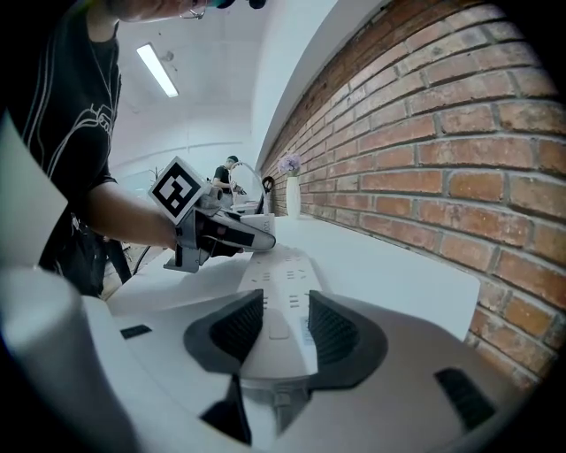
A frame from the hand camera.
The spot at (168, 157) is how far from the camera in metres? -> about 2.25 m
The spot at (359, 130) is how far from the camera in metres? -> about 0.33 m
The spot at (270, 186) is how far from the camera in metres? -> about 1.66 m
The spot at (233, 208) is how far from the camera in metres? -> about 2.16 m
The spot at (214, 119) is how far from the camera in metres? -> about 2.33 m
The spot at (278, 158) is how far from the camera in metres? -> about 1.31 m
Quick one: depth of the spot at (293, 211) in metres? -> about 0.68 m
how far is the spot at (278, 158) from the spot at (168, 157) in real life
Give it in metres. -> about 2.82 m
